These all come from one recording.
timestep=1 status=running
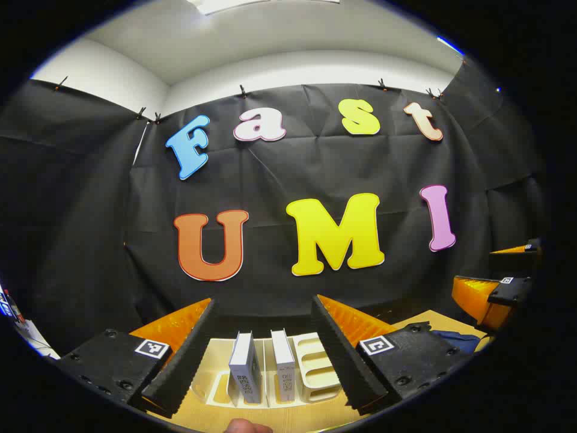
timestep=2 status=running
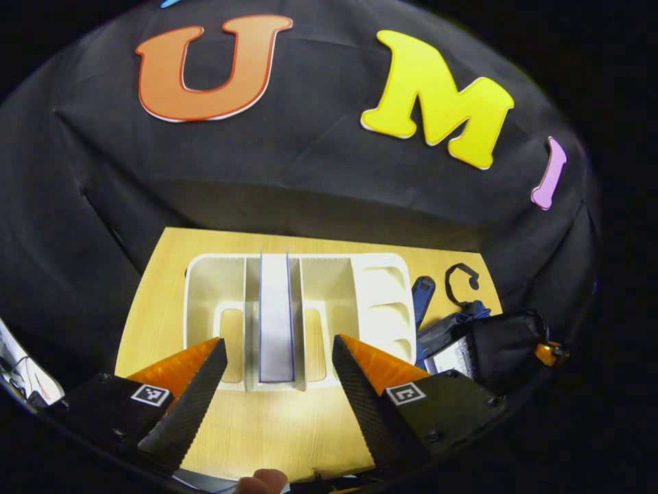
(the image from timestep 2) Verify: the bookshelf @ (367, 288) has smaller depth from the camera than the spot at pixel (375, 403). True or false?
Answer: False
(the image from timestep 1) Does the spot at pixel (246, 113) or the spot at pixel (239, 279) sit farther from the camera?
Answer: The spot at pixel (246, 113)
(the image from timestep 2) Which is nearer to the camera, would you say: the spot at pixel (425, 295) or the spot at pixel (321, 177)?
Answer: The spot at pixel (321, 177)
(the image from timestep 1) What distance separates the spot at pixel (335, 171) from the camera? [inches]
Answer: 25.9 inches
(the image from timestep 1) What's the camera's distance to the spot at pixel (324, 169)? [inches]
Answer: 26.0 inches
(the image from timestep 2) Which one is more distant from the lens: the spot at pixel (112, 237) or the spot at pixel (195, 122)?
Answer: The spot at pixel (112, 237)
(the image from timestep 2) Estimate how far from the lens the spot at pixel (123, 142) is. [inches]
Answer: 9.5 inches
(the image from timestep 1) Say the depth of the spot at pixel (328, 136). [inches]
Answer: 26.9 inches
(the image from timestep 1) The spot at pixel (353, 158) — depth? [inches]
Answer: 26.1 inches
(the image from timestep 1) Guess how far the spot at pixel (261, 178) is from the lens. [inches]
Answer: 26.0 inches
